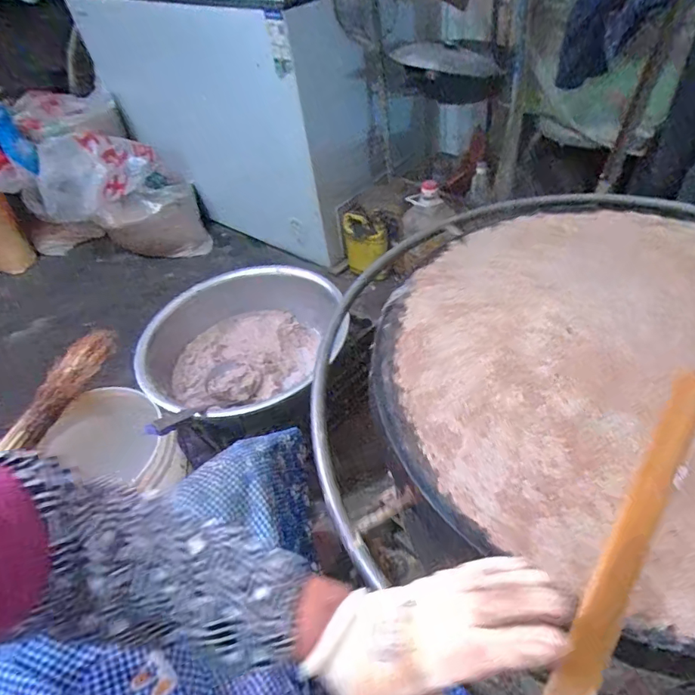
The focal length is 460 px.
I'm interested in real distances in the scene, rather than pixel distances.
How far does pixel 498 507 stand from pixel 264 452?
1.012 feet

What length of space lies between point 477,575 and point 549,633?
0.058 m

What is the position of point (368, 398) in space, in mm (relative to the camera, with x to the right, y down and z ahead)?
(26, 62, 557)

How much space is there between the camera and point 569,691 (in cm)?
26.4

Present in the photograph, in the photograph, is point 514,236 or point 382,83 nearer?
point 514,236

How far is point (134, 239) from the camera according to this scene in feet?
6.705

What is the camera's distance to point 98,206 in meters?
1.957

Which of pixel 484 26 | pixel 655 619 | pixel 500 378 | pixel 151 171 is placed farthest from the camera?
pixel 151 171

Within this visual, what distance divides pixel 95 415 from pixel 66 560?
0.643 metres

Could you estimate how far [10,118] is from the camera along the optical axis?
2102 millimetres

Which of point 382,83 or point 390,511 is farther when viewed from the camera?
point 382,83

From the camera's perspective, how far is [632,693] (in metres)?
0.583

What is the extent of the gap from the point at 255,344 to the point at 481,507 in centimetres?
68.5

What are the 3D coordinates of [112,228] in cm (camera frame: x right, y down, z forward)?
(-98.9, -50.1, 201.4)

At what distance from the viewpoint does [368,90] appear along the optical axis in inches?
53.82

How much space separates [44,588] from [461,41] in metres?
1.647

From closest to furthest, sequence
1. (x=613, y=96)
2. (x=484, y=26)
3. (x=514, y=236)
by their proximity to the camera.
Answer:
(x=514, y=236), (x=613, y=96), (x=484, y=26)

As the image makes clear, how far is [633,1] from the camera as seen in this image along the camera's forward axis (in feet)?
3.014

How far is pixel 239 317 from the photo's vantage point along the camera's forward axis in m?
1.094

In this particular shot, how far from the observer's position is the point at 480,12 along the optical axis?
125.5cm

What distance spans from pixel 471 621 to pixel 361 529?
0.210 meters

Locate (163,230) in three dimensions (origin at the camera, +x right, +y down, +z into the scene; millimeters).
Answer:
(-768, -489, 1991)

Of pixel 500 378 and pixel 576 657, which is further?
pixel 500 378
